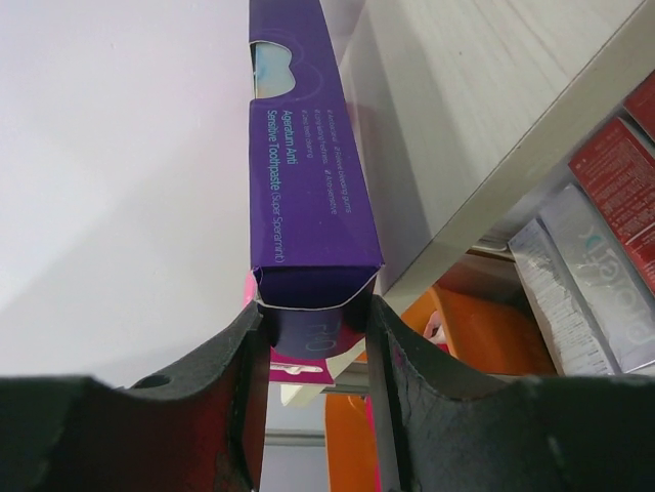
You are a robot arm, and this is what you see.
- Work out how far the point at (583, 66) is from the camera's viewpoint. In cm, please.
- 8.9 cm
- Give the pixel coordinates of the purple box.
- (308, 154)
